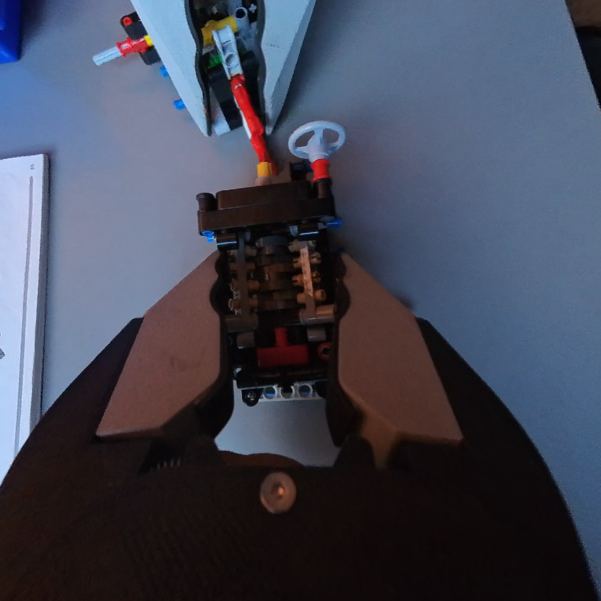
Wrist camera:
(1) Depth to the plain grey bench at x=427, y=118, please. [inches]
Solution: Looks like 6.4 inches.
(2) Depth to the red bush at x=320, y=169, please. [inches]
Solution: Looks like 4.7 inches.
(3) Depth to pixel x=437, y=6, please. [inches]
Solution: Looks like 6.5 inches.
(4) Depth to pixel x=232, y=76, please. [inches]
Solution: Looks like 5.5 inches.
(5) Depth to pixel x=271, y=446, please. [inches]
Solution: Looks like 6.2 inches.
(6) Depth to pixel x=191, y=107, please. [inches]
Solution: Looks like 5.7 inches.
